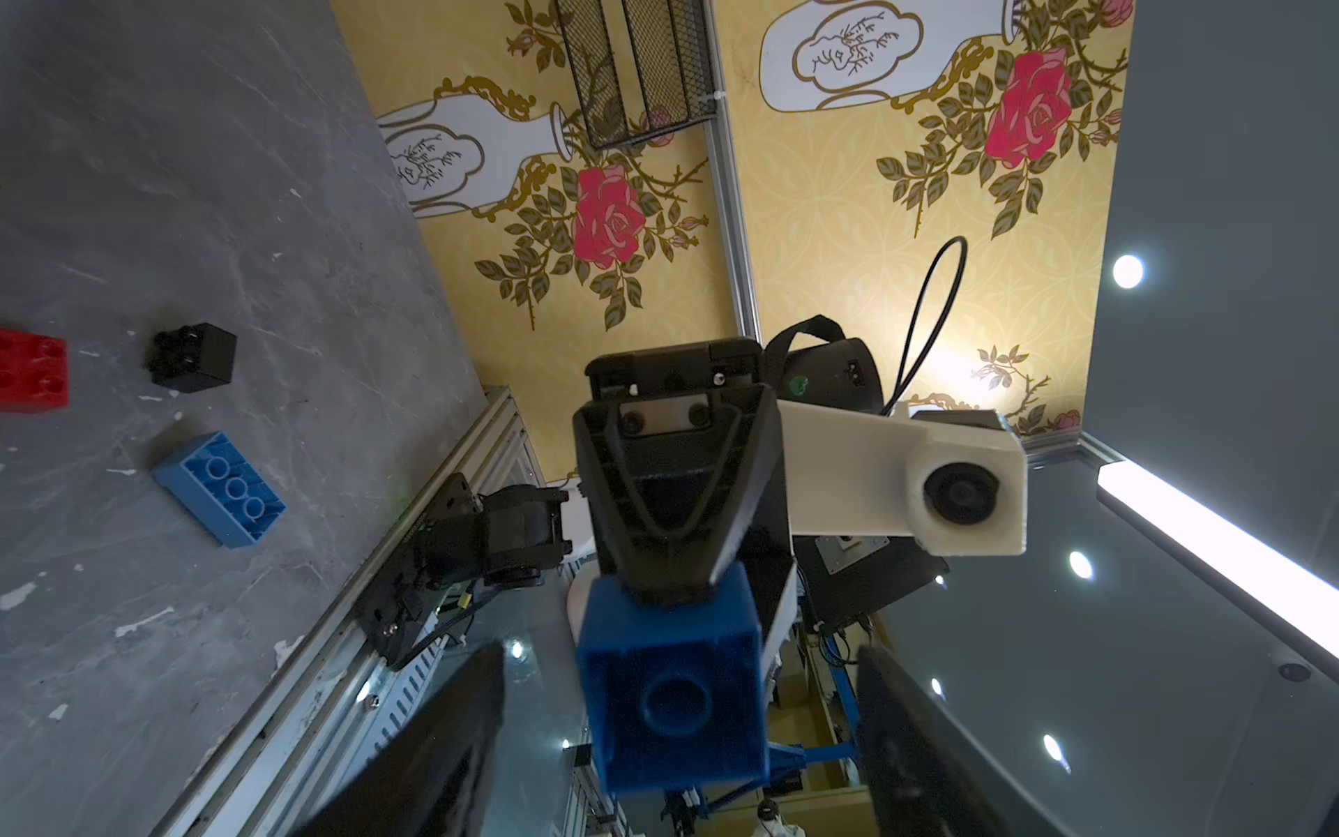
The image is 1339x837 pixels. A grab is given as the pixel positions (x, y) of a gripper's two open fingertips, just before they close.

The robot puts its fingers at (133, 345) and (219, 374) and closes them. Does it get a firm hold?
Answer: Yes

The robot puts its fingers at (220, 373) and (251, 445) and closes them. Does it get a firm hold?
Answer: No

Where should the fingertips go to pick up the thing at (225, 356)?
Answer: [[168, 404], [192, 319]]

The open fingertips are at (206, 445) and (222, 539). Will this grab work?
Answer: No

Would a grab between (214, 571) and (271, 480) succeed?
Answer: Yes

